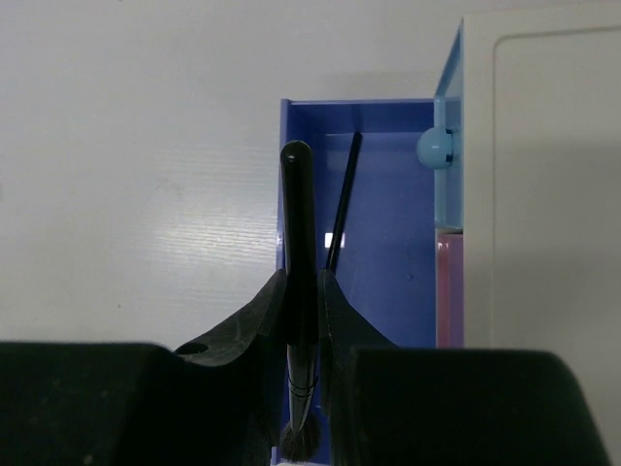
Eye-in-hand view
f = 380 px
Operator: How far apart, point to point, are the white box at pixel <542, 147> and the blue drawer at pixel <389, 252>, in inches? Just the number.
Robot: 6.6
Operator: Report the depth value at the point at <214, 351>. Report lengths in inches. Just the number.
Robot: 2.8
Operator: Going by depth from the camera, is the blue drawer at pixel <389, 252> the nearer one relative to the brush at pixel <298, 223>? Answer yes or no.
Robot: No
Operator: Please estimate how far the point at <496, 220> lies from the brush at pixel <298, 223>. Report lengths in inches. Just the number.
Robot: 2.9
